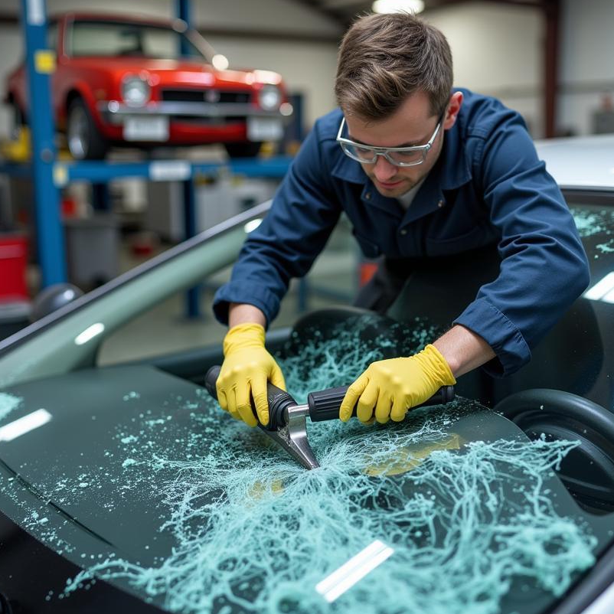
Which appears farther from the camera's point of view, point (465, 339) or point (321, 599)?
point (465, 339)

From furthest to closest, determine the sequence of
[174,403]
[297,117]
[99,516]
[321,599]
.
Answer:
[297,117], [174,403], [99,516], [321,599]

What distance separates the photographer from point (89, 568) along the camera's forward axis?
36.9 inches

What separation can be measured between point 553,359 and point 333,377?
1.36 ft

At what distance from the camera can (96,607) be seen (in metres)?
0.88

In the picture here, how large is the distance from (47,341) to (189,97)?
12.1 ft

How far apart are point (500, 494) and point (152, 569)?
445 millimetres

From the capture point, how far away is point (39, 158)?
4.47 metres

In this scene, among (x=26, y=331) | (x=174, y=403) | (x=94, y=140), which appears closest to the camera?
(x=174, y=403)

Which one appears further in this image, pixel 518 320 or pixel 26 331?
pixel 26 331

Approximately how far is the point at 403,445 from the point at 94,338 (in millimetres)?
903

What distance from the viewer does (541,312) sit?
116 centimetres

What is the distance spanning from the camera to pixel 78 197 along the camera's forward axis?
12.4 meters

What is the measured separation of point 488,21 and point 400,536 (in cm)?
1352

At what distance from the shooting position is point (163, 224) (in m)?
10.2

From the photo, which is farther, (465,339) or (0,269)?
(0,269)

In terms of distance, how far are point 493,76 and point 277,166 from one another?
868 centimetres

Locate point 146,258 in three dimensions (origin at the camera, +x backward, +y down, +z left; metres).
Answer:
(-9.24, -0.60, 1.99)

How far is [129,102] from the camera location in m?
4.79

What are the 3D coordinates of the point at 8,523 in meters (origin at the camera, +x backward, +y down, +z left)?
(-1.07, 0.31, 0.43)

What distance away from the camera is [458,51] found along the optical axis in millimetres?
13826

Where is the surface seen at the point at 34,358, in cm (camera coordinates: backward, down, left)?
(-167, 12, 61)

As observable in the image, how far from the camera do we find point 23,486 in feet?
3.82
